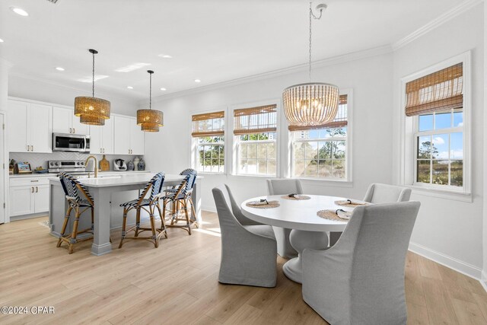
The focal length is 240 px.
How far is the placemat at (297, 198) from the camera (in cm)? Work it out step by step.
Edges: (280, 197), (310, 197)
Real size ≈ 34.4 cm
Size in the image = 310 − 280 = 30 px
Distance from the camera = focal length × real size ÷ size in the image = 240 × 34.4 ÷ 30 = 275.2 cm
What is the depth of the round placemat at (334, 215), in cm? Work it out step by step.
Edges: (316, 215), (349, 218)
Real size ≈ 26.0 cm
Size in the image = √((349 − 316)² + (218 − 215)²) = 33 px
Distance from the camera = focal length × real size ÷ size in the image = 240 × 26.0 ÷ 33 = 189.1 cm
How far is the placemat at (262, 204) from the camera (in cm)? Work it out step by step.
Edges: (245, 205), (279, 204)
Real size ≈ 32.7 cm
Size in the image = √((279 − 245)² + (205 − 204)²) = 34 px
Distance from the camera = focal length × real size ÷ size in the image = 240 × 32.7 ÷ 34 = 230.8 cm
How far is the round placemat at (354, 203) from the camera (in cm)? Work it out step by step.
Edges: (334, 201), (368, 204)
Real size ≈ 34.0 cm
Size in the image = √((368 − 334)² + (204 − 201)²) = 34 px
Distance from the camera = focal length × real size ÷ size in the image = 240 × 34.0 ÷ 34 = 240.0 cm
